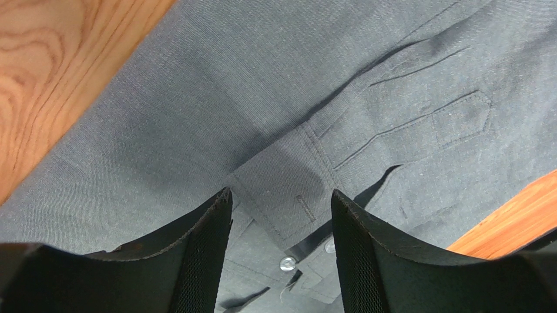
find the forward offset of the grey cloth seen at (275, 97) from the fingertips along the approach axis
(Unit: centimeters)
Roughly 3.3 cm
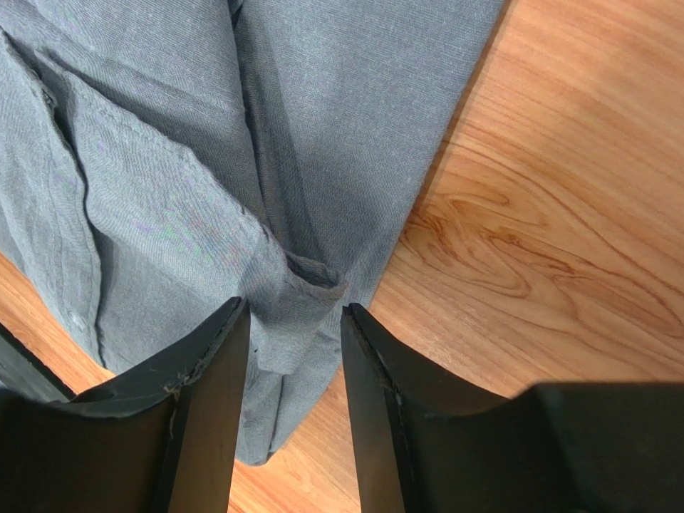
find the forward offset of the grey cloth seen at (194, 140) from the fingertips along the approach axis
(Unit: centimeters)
Roughly 4.8 cm
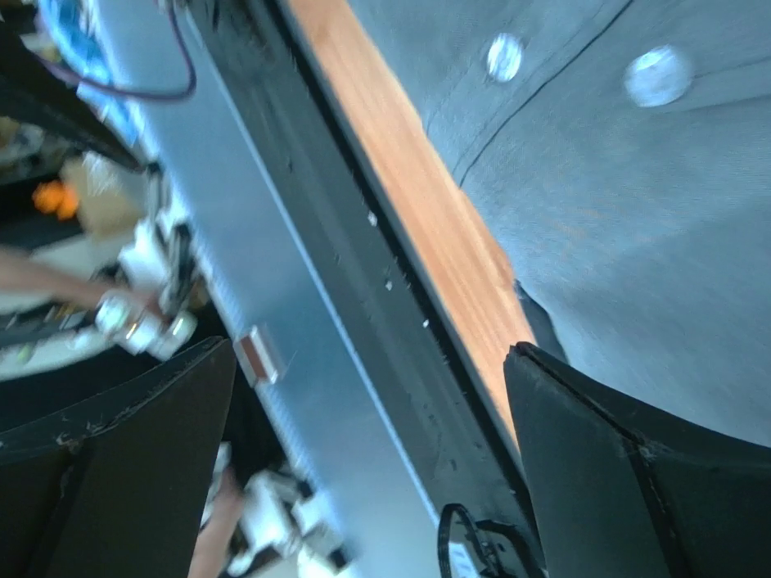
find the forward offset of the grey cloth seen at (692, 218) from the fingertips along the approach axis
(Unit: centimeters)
Roughly 1.7 cm
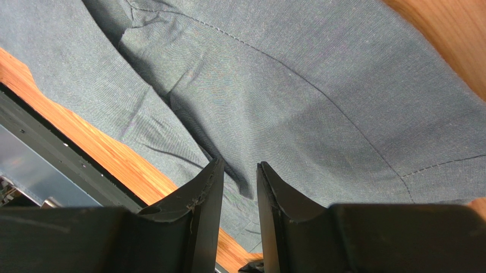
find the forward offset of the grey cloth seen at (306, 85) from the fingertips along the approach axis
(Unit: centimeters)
Roughly 3.1 cm
